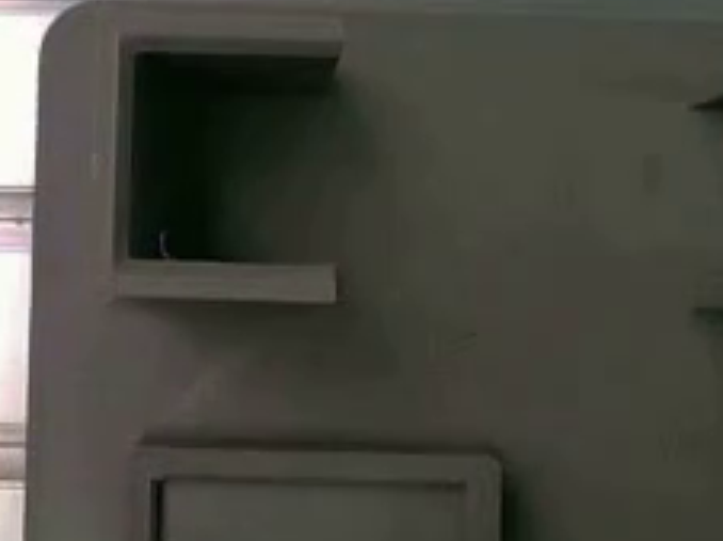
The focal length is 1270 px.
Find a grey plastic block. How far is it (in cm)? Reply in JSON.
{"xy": [219, 507], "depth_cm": 19.9}
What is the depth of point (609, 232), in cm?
21.0
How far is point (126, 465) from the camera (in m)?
0.199
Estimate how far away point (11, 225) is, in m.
0.219
